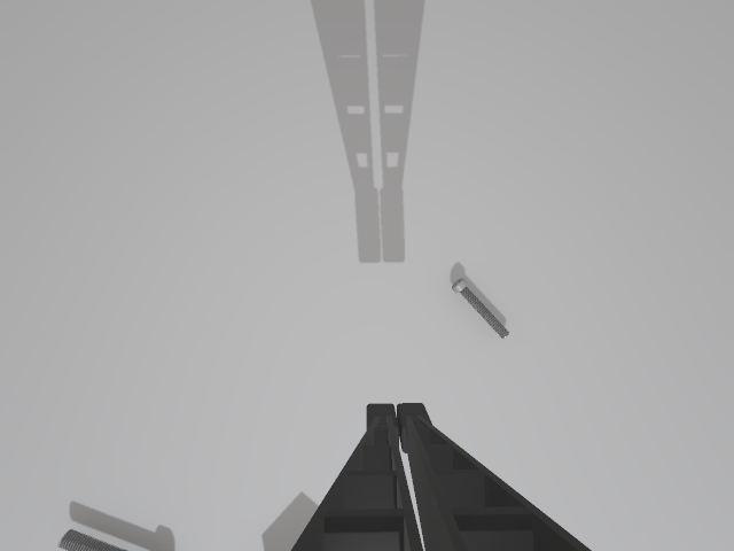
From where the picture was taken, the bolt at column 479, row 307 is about 16.9cm away.
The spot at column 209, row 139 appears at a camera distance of 17.0cm.
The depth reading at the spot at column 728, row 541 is 18.3cm.
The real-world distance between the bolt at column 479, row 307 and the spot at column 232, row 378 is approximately 13.2cm.
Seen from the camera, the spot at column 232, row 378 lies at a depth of 17.7cm.
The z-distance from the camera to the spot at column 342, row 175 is 17.1cm.
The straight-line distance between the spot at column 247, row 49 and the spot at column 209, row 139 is 4.7cm.
